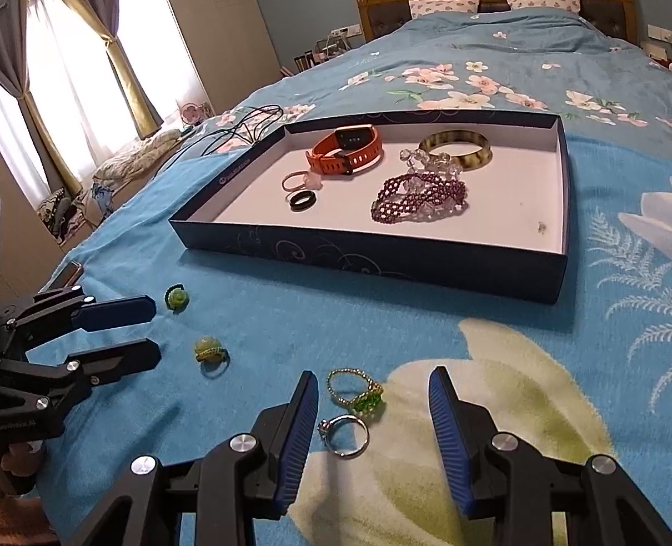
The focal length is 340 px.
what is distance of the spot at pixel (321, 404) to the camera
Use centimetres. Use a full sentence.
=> The estimated depth of the spot at pixel (321, 404) from the camera is 14.4 cm.
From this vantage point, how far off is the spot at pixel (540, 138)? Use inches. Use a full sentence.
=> Seen from the camera, the spot at pixel (540, 138) lies at a depth of 9.3 in.
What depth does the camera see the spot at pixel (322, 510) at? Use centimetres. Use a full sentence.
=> The spot at pixel (322, 510) appears at a camera distance of 10.8 cm.
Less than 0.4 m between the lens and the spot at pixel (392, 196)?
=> yes
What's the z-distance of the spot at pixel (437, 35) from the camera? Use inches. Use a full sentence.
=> The spot at pixel (437, 35) lies at roughly 50.7 in from the camera.
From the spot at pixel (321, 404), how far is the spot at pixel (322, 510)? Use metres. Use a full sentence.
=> The estimated distance from the spot at pixel (322, 510) to the spot at pixel (321, 404) is 0.048 m.
